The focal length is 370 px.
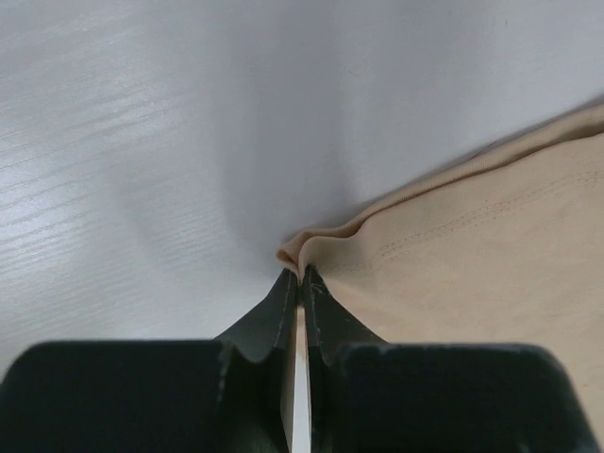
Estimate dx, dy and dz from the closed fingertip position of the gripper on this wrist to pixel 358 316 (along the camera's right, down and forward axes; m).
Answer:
(0.029, 0.018, 0.014)

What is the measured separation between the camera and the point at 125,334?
155 millimetres

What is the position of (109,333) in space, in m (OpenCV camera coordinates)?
(-0.077, 0.040, 0.154)

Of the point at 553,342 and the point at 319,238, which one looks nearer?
the point at 319,238

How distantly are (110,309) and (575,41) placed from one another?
18.5 cm

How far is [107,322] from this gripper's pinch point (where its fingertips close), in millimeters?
76

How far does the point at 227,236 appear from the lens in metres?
0.134

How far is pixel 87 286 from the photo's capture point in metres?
0.139

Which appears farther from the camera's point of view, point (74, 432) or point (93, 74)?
point (93, 74)

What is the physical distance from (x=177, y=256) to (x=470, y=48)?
0.118 metres

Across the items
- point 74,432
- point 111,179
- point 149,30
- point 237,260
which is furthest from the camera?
point 237,260

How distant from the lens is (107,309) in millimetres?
146

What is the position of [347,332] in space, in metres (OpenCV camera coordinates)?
(0.012, 0.022, 0.083)

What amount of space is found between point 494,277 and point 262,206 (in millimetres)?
106

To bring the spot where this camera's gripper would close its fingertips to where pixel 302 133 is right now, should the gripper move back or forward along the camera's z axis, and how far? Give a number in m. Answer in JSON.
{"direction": "back", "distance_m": 0.033}

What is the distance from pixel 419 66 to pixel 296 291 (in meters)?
0.078

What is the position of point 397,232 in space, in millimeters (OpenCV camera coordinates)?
(39, -1, 141)

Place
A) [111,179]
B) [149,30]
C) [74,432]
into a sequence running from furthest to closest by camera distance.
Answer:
[111,179] > [149,30] > [74,432]

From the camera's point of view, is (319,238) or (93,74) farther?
(319,238)

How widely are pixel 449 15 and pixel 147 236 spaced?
0.117 metres

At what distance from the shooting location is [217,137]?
0.373ft

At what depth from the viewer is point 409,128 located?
0.119 meters

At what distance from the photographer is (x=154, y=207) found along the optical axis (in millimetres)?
124

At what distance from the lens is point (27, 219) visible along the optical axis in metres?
0.121

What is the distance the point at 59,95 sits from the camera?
0.336 feet

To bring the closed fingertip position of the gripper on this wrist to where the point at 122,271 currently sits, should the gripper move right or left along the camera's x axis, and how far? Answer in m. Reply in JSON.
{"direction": "left", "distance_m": 0.062}

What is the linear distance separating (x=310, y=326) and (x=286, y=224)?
5.0cm
